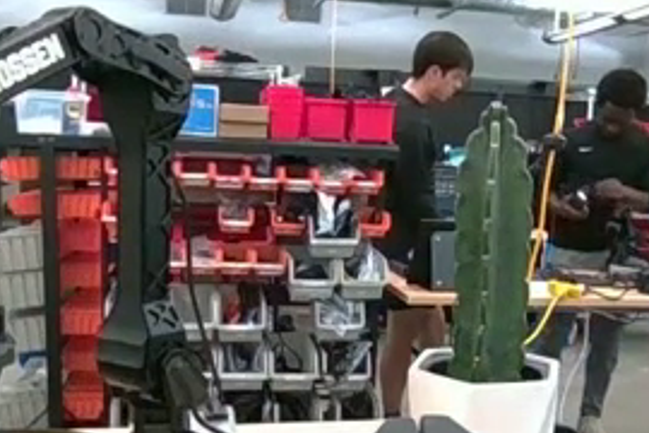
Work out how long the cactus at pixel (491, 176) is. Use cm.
About 24.2 centimeters.
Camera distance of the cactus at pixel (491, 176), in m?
About 0.671 meters.
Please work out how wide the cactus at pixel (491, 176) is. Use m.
About 0.063 meters.
